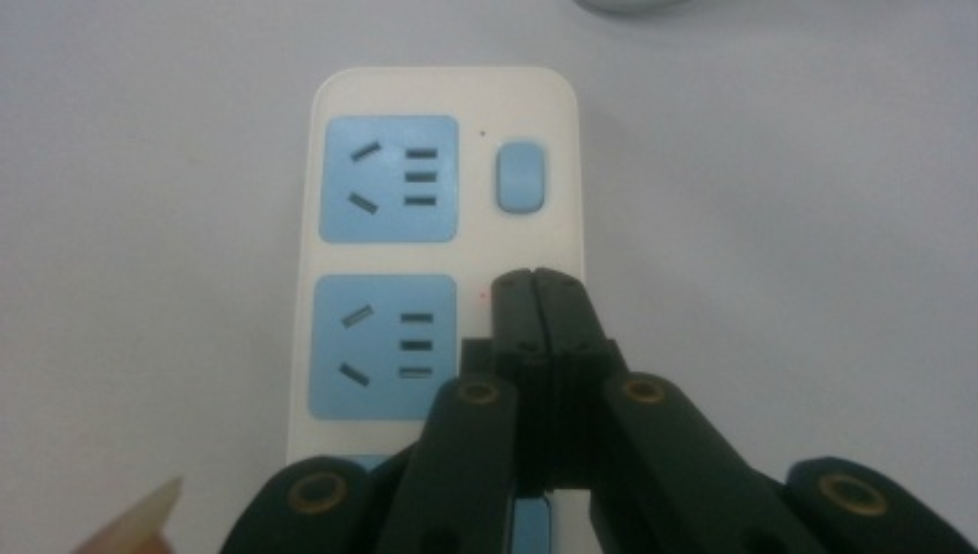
est. length of the blue switch	2 cm.
estimated depth of the white power strip	12 cm.
